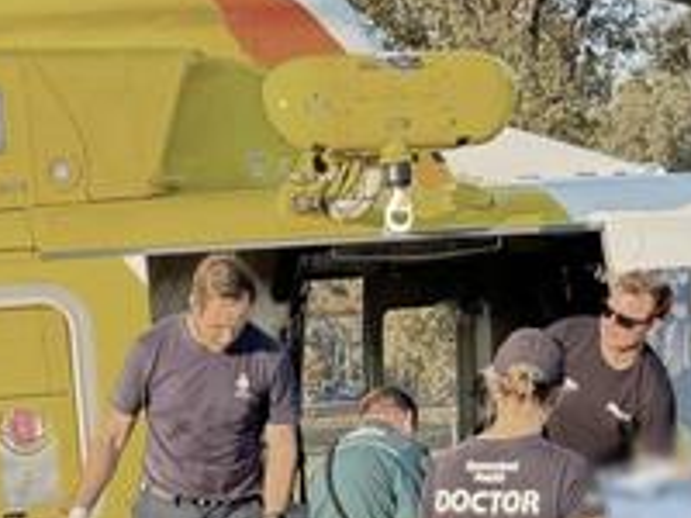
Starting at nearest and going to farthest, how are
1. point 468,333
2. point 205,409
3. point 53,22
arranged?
point 205,409 → point 53,22 → point 468,333

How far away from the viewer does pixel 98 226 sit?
5879 millimetres

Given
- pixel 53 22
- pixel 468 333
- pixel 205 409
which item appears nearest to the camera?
pixel 205 409

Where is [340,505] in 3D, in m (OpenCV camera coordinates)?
(-0.02, 0.73, 5.03)

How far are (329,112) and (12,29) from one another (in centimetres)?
157

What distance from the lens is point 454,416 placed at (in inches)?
306

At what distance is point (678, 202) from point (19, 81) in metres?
2.41

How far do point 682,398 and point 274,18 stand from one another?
2.13m

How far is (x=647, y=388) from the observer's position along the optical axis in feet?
18.9

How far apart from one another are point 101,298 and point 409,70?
1.30 m

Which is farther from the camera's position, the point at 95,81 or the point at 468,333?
the point at 468,333

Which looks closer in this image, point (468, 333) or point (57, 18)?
point (57, 18)

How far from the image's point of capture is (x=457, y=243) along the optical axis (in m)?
6.40

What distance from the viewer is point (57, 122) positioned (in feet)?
19.6

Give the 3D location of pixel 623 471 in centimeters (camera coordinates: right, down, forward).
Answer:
(81, 62, 498)

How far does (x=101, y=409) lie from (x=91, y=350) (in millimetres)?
202

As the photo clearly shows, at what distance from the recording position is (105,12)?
255 inches

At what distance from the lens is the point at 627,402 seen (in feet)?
18.9

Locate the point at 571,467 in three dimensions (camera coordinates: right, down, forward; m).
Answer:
(0.54, 0.50, 4.07)

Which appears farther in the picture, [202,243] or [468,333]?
[468,333]

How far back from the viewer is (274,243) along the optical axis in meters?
5.79

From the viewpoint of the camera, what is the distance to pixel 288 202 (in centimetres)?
586

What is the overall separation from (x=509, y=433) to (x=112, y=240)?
212 centimetres
